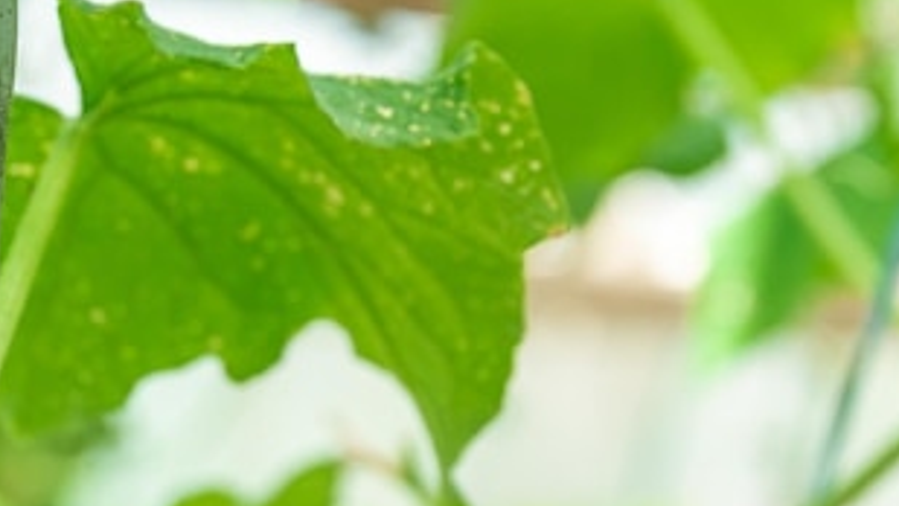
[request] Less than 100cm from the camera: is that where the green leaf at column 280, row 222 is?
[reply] yes
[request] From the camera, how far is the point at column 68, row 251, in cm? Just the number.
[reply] 64.5
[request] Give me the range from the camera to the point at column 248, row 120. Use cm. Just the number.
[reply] 57.6
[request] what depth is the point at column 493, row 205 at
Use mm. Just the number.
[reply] 555
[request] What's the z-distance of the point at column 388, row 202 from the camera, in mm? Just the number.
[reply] 571
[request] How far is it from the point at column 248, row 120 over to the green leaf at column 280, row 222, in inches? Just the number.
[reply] 1.4
